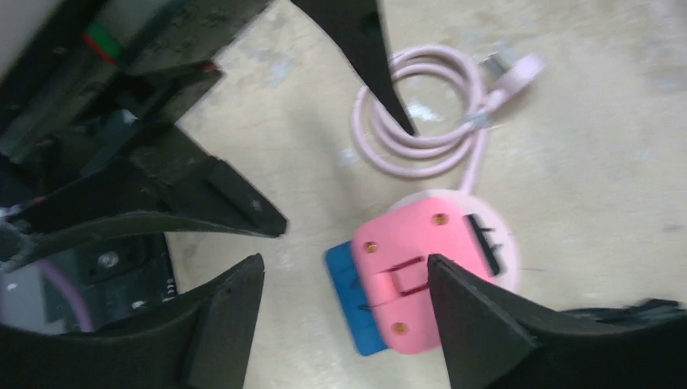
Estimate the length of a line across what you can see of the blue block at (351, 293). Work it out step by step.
Physical span ≈ 5.7 cm
Edge pixels: (335, 247), (373, 354)
Apparent span = √((373 − 335)² + (354 − 247)²) = 114 px
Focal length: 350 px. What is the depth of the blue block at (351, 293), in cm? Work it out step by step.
Depth = focal length × physical span / apparent span = 350 × 5.7 / 114 = 17.5 cm
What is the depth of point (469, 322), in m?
0.10
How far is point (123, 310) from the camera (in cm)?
30.7
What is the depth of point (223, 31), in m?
0.11
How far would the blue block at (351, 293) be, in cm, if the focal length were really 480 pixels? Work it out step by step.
Depth = focal length × physical span / apparent span = 480 × 5.7 / 114 = 24.0 cm
